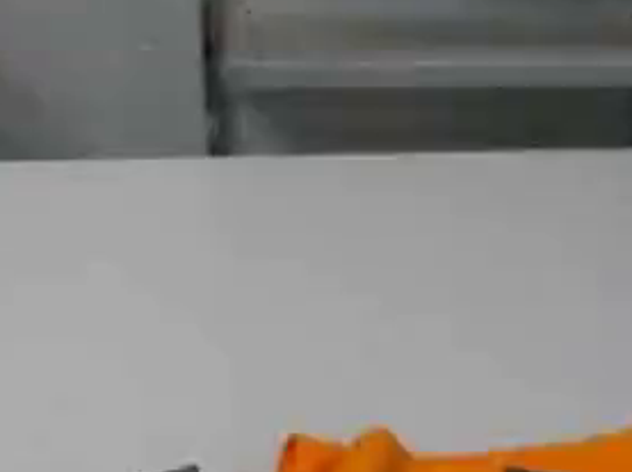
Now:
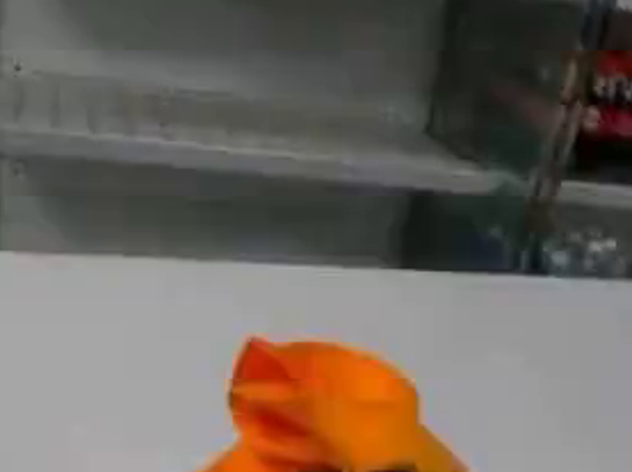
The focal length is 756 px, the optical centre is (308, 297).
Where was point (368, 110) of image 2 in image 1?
[598, 14]
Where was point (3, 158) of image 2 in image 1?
[239, 104]
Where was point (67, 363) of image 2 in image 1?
[424, 240]
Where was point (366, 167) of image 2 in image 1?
[611, 69]
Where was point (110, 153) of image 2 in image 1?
[351, 82]
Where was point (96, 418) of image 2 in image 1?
[474, 282]
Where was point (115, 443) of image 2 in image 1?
[500, 302]
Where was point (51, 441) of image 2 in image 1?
[443, 300]
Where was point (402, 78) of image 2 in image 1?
out of view
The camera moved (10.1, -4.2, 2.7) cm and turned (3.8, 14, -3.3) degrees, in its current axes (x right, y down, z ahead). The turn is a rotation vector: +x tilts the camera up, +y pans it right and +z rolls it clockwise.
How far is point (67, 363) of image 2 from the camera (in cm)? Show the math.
In image 1: (424, 240)
Lens distortion: small
Corrected for the turn = (424, 240) rotated by (-3.8, -14, 3.3) degrees = (240, 292)
Parallax in x = 240 - 67 = 173 px
Pixels from centre = 240 - 308 = -68 px
Depth = (focal length * move right - pixels from centre * move ahead) / parallax = (756 * 10.1 - (-68) * 2.7) / 173 = (7635.6 - (-183.6)) / 173 = 7819.2 / 173 = 45.2 cm
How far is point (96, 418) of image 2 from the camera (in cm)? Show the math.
In image 1: (474, 282)
Lens distortion: small
Corrected for the turn = (474, 282) rotated by (-3.8, -14, 3.3) degrees = (286, 336)
Parallax in x = 286 - 96 = 190 px
Pixels from centre = 286 - 308 = -22 px
Depth = (focal length * move right - pixels from centre * move ahead) / parallax = (756 * 10.1 - (-22) * 2.7) / 190 = (7635.6 - (-59.4)) / 190 = 7695 / 190 = 40.5 cm
